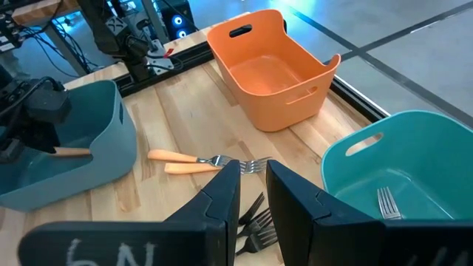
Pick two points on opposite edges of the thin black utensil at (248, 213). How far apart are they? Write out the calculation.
True size ≈ 5.9 cm
Edge pixels: (240, 224), (264, 196)
Size in the image = √((264 - 240)² + (224 - 196)²) = 37 px
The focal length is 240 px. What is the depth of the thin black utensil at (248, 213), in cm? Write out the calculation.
Depth = focal length × true size / size in the image = 240 × 5.9 / 37 = 38.3 cm
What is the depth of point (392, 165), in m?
0.371
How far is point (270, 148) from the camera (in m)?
0.456
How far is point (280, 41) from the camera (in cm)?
58.2
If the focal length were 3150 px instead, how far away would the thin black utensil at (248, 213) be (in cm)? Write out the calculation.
Depth = focal length × true size / size in the image = 3150 × 5.9 / 37 = 502.3 cm
